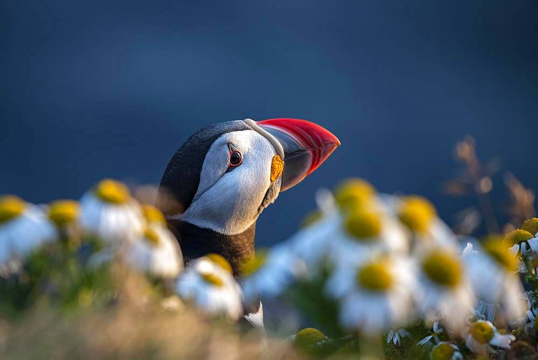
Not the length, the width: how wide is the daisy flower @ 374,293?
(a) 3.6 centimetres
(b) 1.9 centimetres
a
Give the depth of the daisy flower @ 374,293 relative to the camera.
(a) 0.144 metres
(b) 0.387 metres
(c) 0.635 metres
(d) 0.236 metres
b
